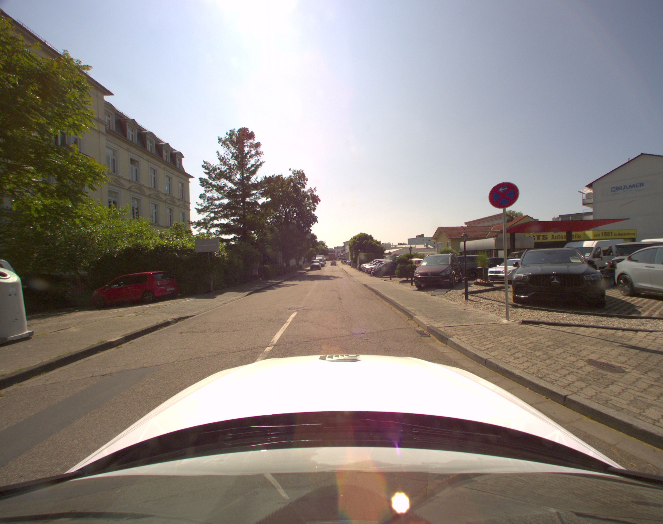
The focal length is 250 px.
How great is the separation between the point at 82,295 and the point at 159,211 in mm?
12870

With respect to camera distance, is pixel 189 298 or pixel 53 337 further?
pixel 189 298

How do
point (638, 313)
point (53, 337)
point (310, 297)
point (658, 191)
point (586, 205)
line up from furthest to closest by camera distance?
point (586, 205) → point (658, 191) → point (310, 297) → point (638, 313) → point (53, 337)

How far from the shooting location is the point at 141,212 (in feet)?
79.3

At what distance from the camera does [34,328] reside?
5262mm

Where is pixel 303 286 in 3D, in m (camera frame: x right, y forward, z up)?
(-2.22, 16.68, -1.72)

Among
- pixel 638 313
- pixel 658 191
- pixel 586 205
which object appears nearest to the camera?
pixel 638 313

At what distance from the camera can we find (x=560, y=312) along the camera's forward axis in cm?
593

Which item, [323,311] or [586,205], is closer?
[323,311]

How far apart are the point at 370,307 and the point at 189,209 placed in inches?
1270

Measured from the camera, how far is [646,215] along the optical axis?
35.6m

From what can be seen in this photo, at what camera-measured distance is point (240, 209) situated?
82.8 ft

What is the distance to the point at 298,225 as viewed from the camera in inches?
1264

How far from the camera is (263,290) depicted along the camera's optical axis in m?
15.8

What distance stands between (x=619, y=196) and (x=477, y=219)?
1906cm

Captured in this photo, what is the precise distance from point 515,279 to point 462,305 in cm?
169

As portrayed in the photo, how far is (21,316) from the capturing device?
16.7 ft

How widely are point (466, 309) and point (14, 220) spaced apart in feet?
64.7

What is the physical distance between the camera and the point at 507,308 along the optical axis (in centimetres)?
683

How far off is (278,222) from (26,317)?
87.2 feet

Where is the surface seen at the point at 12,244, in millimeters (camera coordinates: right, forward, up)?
(-18052, 13852, 866)

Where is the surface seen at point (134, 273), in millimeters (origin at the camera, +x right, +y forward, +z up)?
(-9481, 11661, -620)

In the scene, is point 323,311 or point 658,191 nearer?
point 323,311
